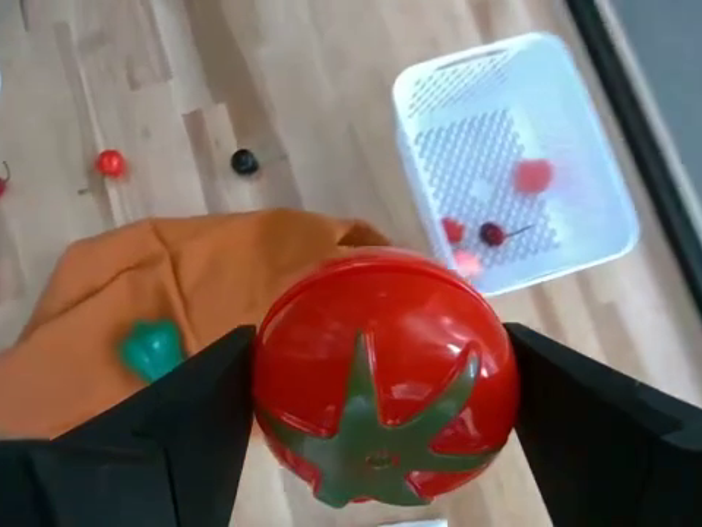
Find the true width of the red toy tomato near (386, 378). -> 5.0 cm
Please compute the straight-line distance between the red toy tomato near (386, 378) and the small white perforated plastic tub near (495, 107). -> 43.9 cm
